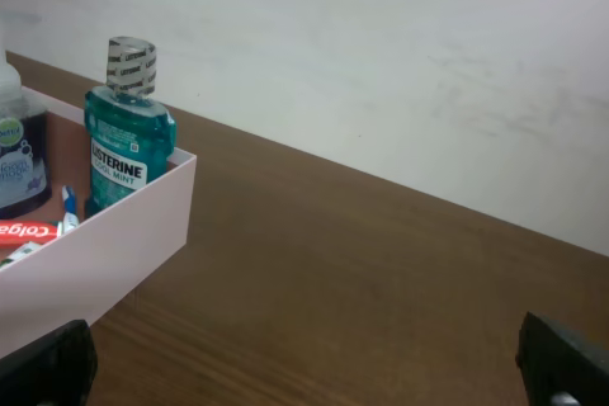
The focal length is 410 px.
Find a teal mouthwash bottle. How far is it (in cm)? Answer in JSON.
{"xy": [131, 124], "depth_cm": 29.1}
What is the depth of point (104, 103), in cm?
29.5
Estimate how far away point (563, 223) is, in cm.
58.7
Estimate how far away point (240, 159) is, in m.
0.572
